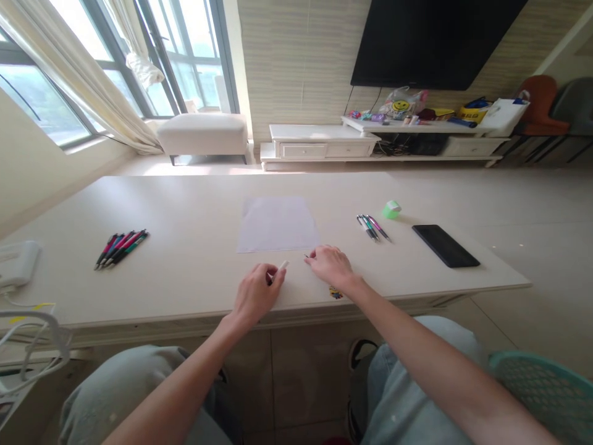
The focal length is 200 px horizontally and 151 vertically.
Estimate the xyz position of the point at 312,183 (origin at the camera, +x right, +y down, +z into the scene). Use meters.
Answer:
(0.154, -0.497, 1.879)

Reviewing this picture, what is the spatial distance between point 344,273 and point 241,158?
1.829 m

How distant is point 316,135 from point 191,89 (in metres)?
3.249

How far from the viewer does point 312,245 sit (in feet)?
1.665

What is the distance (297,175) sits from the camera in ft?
5.871

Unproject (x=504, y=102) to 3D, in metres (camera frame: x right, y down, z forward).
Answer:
(1.673, -1.286, 1.581)

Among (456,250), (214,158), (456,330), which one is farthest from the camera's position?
(214,158)

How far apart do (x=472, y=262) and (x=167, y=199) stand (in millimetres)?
1890

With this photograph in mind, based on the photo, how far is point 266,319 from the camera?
0.533 meters

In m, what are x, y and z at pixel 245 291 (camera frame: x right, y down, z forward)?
(-0.088, 0.155, 0.337)

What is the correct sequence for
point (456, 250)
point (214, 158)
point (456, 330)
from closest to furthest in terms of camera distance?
point (456, 330)
point (456, 250)
point (214, 158)

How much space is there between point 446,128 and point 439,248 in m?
1.877

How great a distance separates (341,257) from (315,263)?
2.12 inches

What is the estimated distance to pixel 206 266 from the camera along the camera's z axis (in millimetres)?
1704

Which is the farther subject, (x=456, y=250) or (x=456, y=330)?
(x=456, y=250)

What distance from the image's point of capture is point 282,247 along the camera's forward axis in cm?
48.9

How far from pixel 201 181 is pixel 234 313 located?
5.136 feet

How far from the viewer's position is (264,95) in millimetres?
1587

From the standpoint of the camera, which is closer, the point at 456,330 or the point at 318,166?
the point at 456,330

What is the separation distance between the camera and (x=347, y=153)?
65.53 inches

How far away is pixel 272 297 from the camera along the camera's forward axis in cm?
34.3

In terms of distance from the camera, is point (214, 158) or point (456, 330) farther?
point (214, 158)

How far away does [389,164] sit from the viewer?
2.013m
